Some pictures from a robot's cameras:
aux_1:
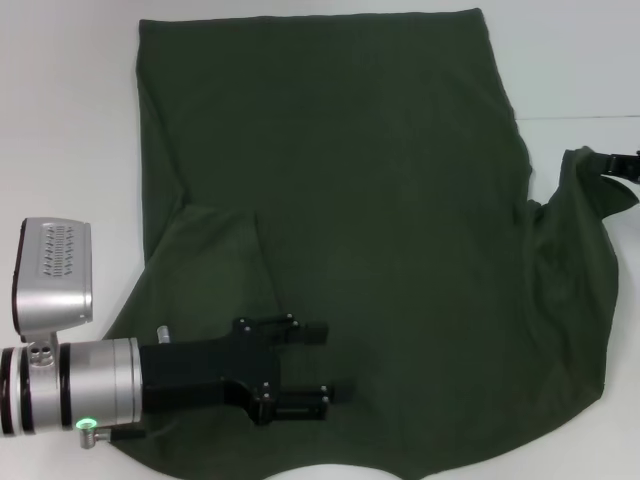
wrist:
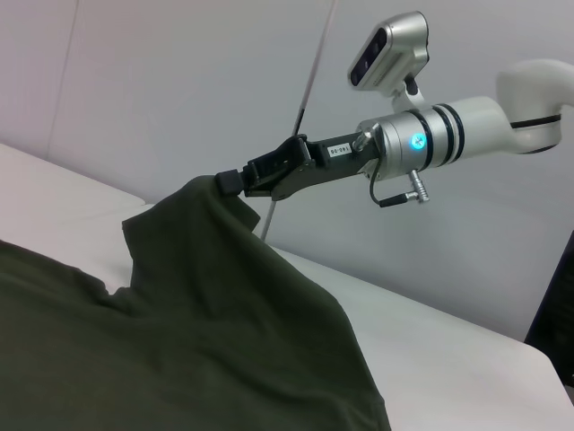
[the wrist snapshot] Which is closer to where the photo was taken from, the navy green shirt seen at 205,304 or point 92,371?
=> point 92,371
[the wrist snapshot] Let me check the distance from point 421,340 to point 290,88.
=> ~392 millimetres
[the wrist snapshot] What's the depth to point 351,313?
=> ~639 millimetres
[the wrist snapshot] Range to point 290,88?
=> ~786 millimetres
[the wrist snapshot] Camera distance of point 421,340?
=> ~625 millimetres
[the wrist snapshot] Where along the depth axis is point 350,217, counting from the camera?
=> ~795 millimetres
